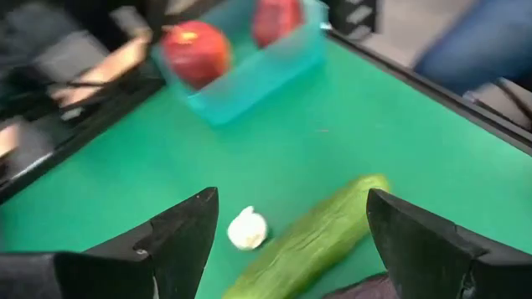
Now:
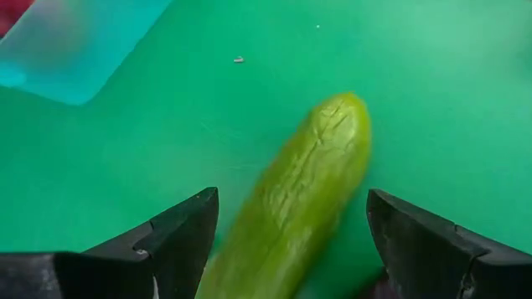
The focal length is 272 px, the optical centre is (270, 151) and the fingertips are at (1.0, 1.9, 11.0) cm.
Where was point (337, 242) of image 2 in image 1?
[346, 261]
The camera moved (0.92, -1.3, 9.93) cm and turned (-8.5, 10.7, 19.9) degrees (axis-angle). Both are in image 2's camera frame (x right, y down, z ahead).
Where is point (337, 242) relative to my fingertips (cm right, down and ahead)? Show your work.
In image 1: (346, 261)
Lens distortion: small
Corrected for the turn = (346, 261) rotated by (8.5, -10.7, -19.9) degrees = (316, 193)
Parallax in y = 193 - 242 = -49 px
Pixels from centre = 193 - 151 = 42 px
Depth = (focal length * move down - pixels from centre * move ahead) / parallax = (272 * (-1.3) - 42 * 9.93) / (-49) = (-353.6 - 417.06) / (-49) = -770.66 / (-49) = 15.7 cm
Right of the camera = (x - centre x) * depth / focal length = (337 - 270) * 15.7 / 272 = 3.9 cm
Down from the camera = (y - centre y) * depth / focal length = (242 - 151) * 15.7 / 272 = 5.3 cm
From the fingertips = (right, down, depth) - fingertips = (3.9, 5.3, 15.7) - (1.0, 1.9, 11.0) = (2.9, 3.4, 4.7) cm
Between the fingers? no
